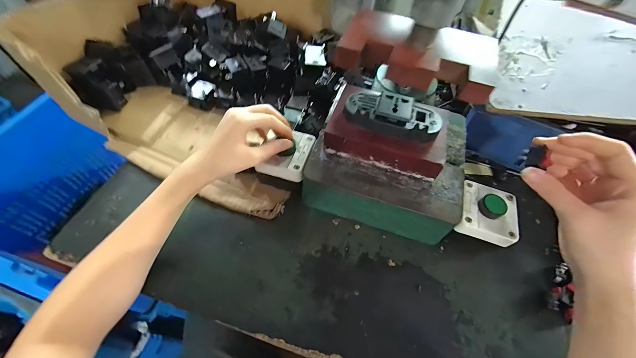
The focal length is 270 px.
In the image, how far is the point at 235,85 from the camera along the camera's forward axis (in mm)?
434

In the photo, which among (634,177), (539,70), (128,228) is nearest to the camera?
(634,177)

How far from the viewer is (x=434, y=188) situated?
33.4 centimetres

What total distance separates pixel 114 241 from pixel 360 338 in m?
0.280

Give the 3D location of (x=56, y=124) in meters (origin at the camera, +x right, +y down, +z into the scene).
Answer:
(-0.639, -0.133, 0.671)

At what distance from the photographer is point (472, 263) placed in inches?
14.04

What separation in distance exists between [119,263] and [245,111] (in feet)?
0.669

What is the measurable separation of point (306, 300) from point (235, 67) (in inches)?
13.99

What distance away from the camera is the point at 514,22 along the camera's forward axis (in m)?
0.353

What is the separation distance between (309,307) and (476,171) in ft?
1.079

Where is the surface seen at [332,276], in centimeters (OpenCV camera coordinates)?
(1.8, 11.9, 33.4)

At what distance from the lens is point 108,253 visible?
279mm

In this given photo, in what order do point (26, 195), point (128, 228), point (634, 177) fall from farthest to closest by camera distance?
point (26, 195) > point (128, 228) > point (634, 177)

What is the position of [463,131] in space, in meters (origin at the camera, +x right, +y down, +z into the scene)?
(0.209, -0.068, 0.393)

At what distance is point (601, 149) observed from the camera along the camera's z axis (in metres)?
0.223

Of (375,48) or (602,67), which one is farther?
(602,67)

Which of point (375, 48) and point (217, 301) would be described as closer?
point (375, 48)

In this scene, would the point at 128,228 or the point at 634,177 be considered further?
the point at 128,228

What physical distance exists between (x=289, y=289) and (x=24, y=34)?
512mm

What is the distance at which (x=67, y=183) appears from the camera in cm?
74.7

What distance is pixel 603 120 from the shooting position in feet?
0.942

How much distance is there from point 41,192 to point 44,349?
67.1 centimetres

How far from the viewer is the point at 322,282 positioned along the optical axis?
0.329 m
